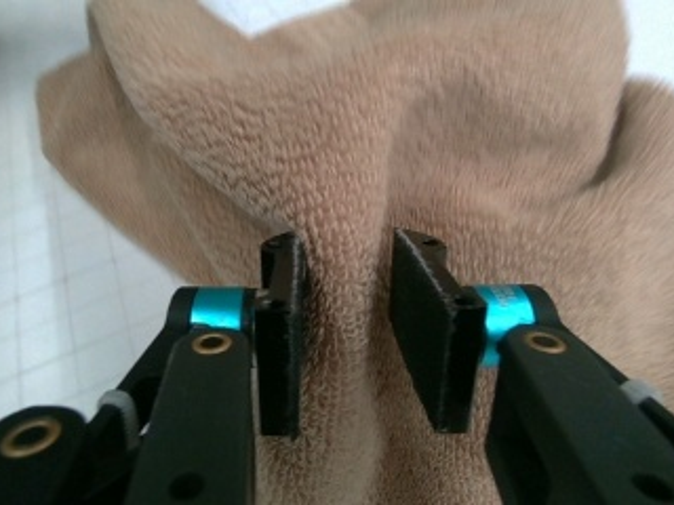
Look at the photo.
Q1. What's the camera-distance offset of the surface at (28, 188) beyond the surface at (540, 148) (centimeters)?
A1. 9.7 cm

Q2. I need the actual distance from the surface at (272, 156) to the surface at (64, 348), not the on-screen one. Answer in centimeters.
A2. 14.4 cm

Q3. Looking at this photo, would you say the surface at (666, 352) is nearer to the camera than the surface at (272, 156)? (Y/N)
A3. N

